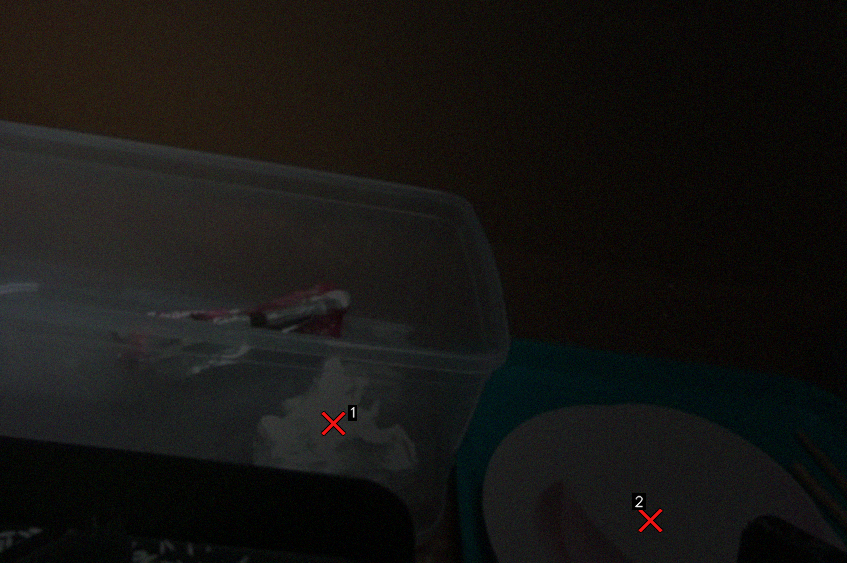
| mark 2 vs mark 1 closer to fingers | mark 1 |
